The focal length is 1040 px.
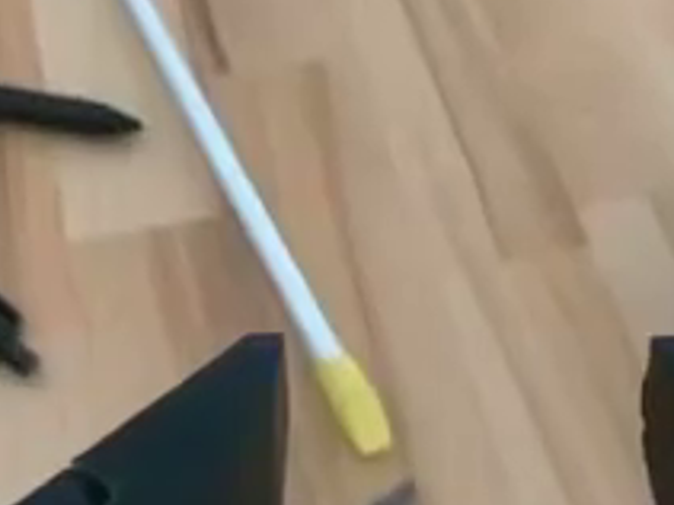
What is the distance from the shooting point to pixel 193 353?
262mm

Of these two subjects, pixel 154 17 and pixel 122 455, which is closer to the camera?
pixel 122 455

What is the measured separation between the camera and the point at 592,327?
273 millimetres

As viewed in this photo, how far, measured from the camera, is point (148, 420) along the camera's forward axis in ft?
0.280

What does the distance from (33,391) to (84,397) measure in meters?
0.012

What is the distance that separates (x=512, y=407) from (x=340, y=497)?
4.9 cm

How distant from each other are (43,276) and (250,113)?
0.076 m

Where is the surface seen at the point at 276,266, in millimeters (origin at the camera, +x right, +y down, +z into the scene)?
(-15, 3, 270)

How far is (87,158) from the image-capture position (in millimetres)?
292

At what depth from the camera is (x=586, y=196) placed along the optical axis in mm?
296

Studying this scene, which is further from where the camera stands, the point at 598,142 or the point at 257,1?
the point at 257,1

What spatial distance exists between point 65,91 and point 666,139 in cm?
17.9

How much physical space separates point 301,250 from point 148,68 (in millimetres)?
78

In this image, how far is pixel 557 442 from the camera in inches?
10.05

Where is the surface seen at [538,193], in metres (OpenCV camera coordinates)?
(0.058, -0.017, 0.295)

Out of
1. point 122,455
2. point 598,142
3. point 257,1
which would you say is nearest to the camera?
point 122,455

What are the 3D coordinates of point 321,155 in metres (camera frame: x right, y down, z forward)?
(-0.004, -0.028, 0.298)

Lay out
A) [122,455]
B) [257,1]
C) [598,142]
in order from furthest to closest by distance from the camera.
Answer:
[257,1], [598,142], [122,455]

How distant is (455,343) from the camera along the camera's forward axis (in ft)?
0.880

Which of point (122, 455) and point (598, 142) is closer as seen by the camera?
point (122, 455)

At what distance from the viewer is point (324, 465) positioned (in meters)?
0.249

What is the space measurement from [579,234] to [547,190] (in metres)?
0.017

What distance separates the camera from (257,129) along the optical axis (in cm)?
30.1
